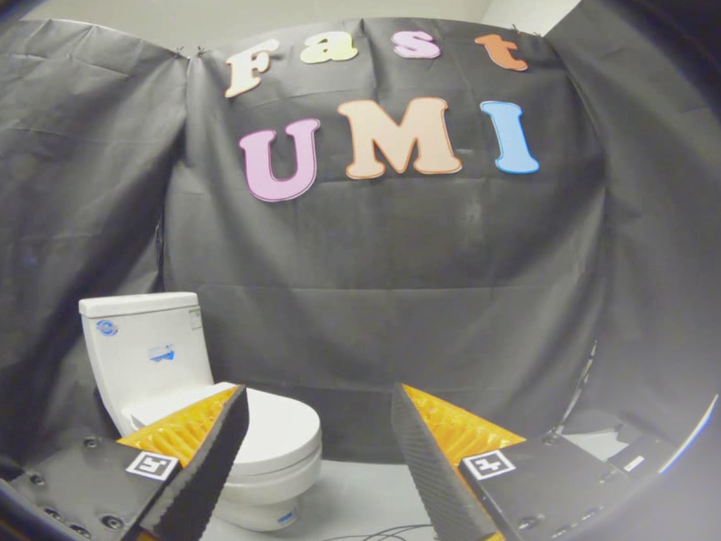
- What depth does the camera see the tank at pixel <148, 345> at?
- 598 millimetres
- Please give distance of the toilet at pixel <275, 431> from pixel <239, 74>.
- 1325 millimetres
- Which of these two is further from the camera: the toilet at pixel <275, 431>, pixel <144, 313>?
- pixel <144, 313>
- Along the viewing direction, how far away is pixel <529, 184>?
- 769 millimetres
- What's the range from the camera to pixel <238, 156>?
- 899 millimetres
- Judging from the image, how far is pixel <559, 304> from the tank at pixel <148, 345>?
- 1192 millimetres
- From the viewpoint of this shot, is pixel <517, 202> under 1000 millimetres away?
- yes
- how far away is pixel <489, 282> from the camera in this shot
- 826 millimetres
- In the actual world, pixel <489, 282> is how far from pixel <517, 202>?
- 289 millimetres
